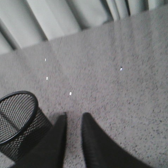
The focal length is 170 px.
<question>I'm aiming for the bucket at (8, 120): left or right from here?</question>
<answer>Left, that's it.</answer>
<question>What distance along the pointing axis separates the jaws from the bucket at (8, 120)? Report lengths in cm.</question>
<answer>It's 14.6 centimeters.</answer>
